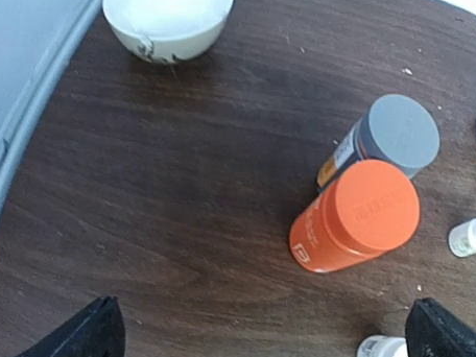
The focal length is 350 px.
Would the gripper have to move left or right to meet the grey-capped bottle located at (389, 141)? Answer in a sentence.
Answer: The grey-capped bottle located at (389, 141) lies to the gripper's right.
How big is the sideways gap from the hand to the orange bottle located at (356, 216), and which way, in centimetres? Answer in a sentence.
Answer: The side offset from the fingertips to the orange bottle located at (356, 216) works out to 4.6cm to the right.
Operator question: is the white bowl located at (168, 7) on the right of the gripper?
Answer: No.
In the gripper's frame of reference, is the white bowl located at (168, 7) up or down from the jaws' axis, and how much, in centimetres? Answer in a sentence.
Answer: In the end effector frame, the vertical misalignment between the approach axis and the white bowl located at (168, 7) is 7.4cm up.
